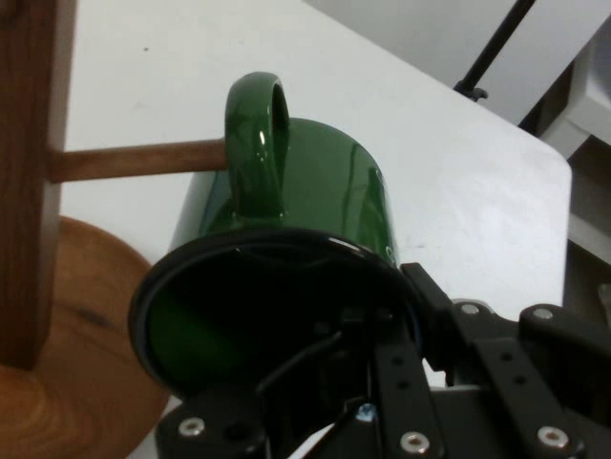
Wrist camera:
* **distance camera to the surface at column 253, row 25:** 53.6 centimetres
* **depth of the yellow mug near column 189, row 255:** Not found
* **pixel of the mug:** column 326, row 191
